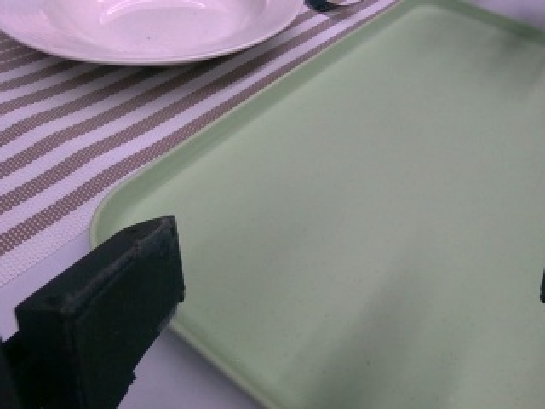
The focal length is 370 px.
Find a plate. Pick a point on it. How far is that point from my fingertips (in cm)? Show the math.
Where the fingertips would meet: pixel (360, 229), depth ≈ 11.4 cm
Plate: pixel (106, 31), depth ≈ 27.4 cm
Ahead = object depth - fingertip depth = 27.4 - 11.4 = 16.0 cm
Right of the fingertips ≈ -17.6 cm
Down from the fingertips ≈ -13.7 cm
Straight-line distance = √(ahead² + right² + down²) = √(16.0² + (-17.6)² + (-13.7)²) = 27.4 cm
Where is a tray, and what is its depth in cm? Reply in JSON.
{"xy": [367, 196], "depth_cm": 20.7}
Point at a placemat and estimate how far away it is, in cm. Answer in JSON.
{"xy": [74, 121], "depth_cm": 22.2}
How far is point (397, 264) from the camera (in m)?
0.18
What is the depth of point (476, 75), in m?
0.30
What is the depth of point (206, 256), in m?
0.17
